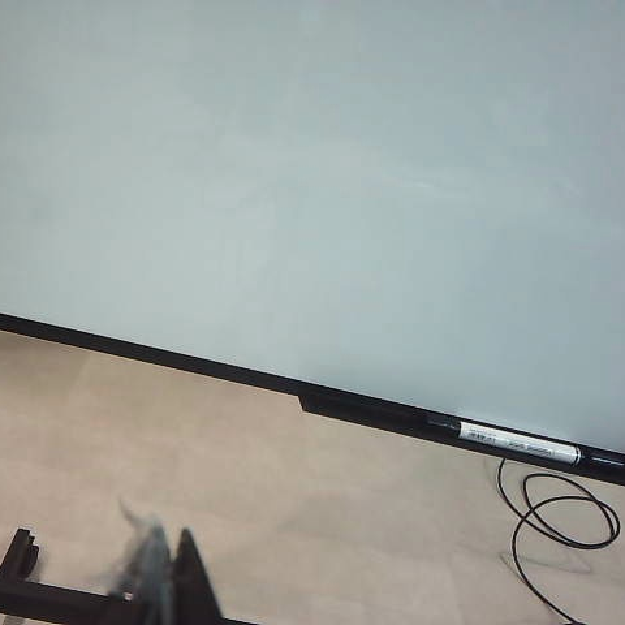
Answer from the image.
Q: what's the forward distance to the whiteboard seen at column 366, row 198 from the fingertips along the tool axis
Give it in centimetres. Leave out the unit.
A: 35.5
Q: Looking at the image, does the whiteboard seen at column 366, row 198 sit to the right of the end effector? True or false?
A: True.
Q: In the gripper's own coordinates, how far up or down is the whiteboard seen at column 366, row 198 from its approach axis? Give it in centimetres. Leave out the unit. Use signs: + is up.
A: -5.6
